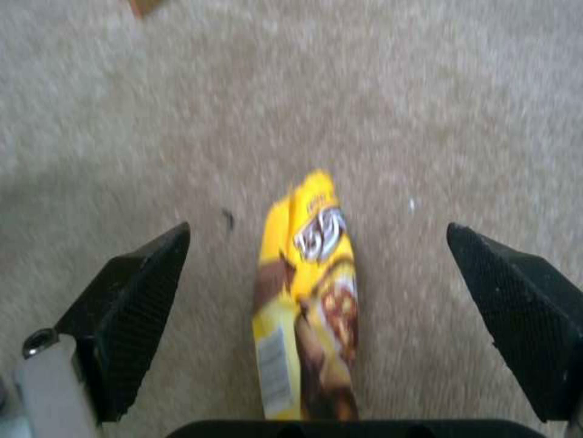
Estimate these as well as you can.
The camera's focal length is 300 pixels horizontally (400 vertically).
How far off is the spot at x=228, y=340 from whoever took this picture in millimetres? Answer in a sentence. The range from the camera to the spot at x=228, y=340 is 215 millimetres.
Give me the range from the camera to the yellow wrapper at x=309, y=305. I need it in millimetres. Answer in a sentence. The distance from the camera to the yellow wrapper at x=309, y=305 is 188 millimetres.
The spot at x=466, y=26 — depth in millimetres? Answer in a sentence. Relative to the camera, the spot at x=466, y=26 sits at a depth of 340 millimetres.
